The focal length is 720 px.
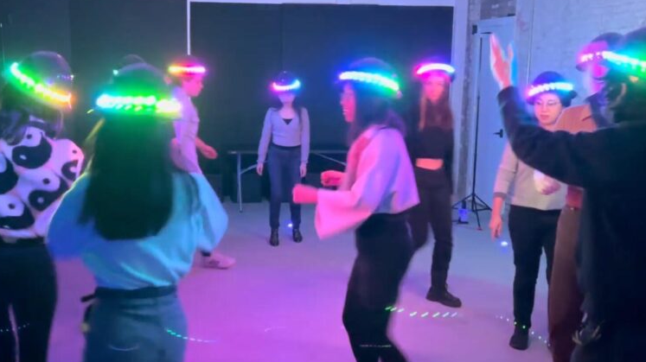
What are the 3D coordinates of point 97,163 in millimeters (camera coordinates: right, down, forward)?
(-582, -45, 1832)

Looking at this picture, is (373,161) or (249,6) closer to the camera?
(373,161)

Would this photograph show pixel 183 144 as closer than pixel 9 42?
Yes

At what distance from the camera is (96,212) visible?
1803mm

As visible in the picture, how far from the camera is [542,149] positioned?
2043 millimetres

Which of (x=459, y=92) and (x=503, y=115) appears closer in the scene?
(x=503, y=115)

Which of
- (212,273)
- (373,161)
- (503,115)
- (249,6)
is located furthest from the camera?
(249,6)

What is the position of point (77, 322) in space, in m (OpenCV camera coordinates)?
(-1.52, 0.88, 4.38)

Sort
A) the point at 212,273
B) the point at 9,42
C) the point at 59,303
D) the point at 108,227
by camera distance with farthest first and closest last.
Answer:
the point at 9,42
the point at 212,273
the point at 59,303
the point at 108,227

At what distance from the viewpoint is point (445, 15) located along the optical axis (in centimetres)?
939

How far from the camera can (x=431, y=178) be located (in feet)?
15.1

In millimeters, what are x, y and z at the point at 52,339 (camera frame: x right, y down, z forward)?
(-1560, 912, 4056)

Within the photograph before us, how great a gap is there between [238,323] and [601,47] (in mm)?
2590

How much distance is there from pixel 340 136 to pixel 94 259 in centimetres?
767

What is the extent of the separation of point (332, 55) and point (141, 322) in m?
7.65

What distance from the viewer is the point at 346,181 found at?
2.89m

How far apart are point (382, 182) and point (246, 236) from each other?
446 centimetres

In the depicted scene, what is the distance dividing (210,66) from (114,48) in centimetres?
120

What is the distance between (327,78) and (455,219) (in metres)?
2.53

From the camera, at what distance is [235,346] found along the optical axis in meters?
4.07

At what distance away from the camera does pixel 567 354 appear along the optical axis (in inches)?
130

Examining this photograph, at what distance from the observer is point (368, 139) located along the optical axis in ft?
9.28

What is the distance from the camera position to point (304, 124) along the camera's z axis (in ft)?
21.5
